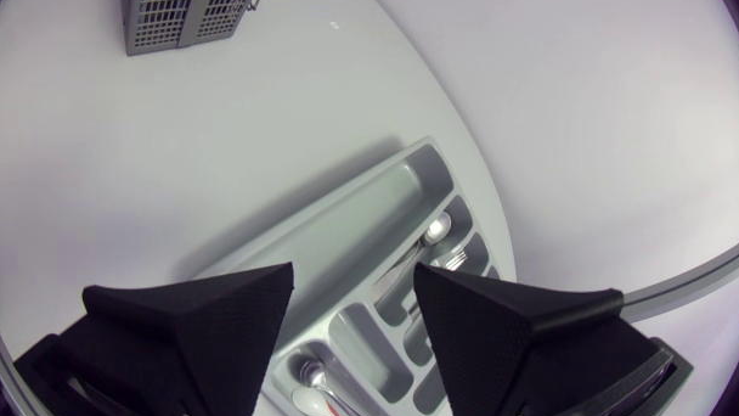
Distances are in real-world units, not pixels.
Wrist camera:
spatial distance the point at (x=532, y=364) to the point at (x=438, y=284)	5.1 cm.
spatial distance the point at (x=435, y=237) to the point at (x=588, y=225)	53.2 cm.
spatial distance the point at (x=218, y=195) to the point at (x=573, y=212)	77.2 cm.
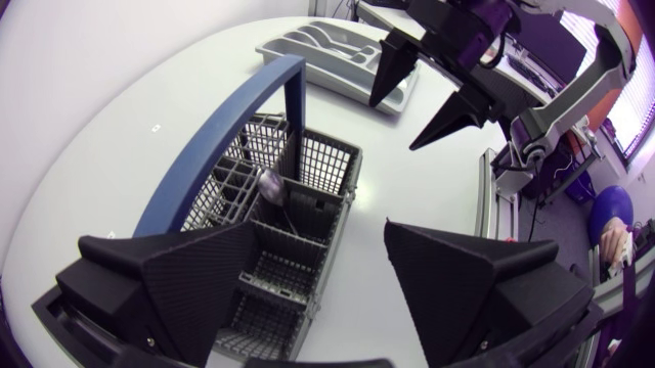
spatial distance the point at (x=304, y=279) to the point at (x=431, y=28)	29.6 cm.
spatial distance the point at (x=402, y=46) to the point at (x=144, y=142)	46.0 cm.
spatial distance the point at (x=415, y=123) to the point at (x=384, y=320)	37.8 cm.
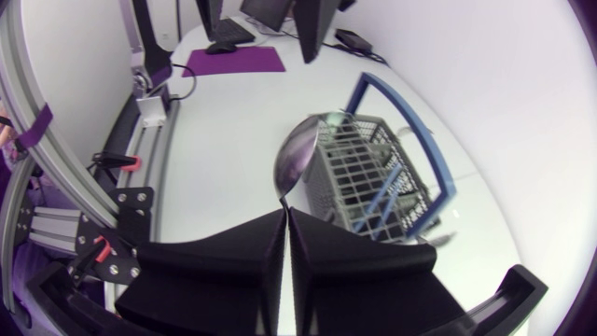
spatial distance the point at (x=375, y=84) to the point at (x=294, y=201)	22.9 cm.
spatial distance the point at (x=350, y=175) to the point at (x=346, y=180)	0.8 cm.
spatial distance the point at (x=169, y=122) to the point at (x=420, y=35)	96.8 cm.
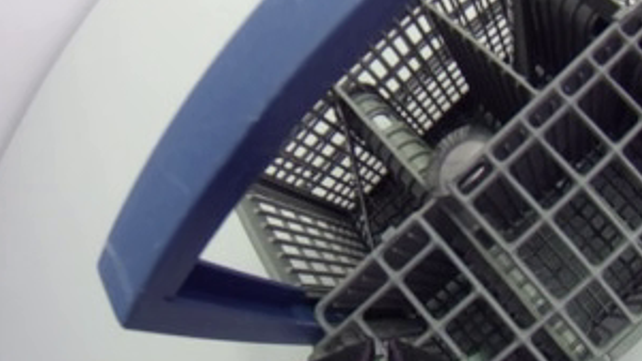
spatial distance the point at (x=297, y=103) to the point at (x=342, y=244)	18.4 cm.
spatial distance the point at (x=237, y=253) to the point at (x=626, y=330)	26.6 cm.
spatial distance the point at (x=248, y=120) to the point at (x=94, y=319)	41.5 cm.
